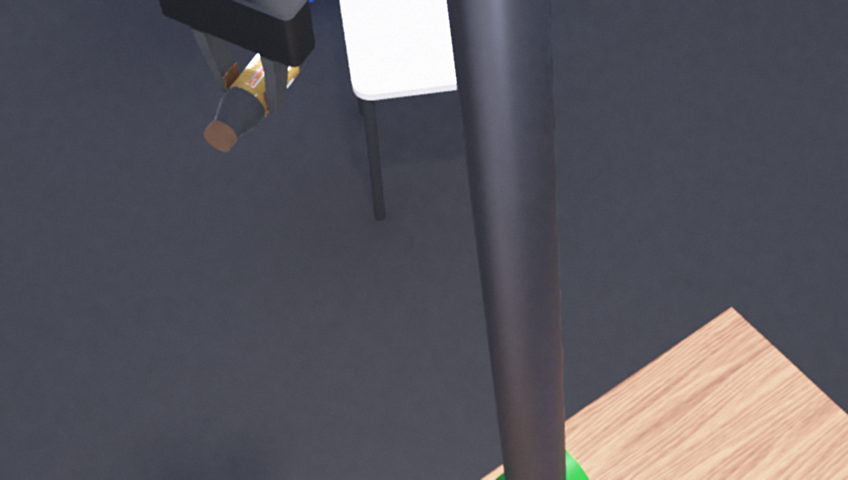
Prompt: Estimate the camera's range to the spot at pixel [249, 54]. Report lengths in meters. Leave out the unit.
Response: 2.89

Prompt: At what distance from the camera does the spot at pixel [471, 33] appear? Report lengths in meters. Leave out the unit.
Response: 0.53

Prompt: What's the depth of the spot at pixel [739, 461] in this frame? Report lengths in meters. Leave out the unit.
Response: 1.10

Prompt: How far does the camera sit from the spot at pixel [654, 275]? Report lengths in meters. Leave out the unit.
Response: 2.38

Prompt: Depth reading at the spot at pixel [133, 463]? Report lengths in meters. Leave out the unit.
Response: 2.12

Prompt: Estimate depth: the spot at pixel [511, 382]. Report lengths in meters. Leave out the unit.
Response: 0.75

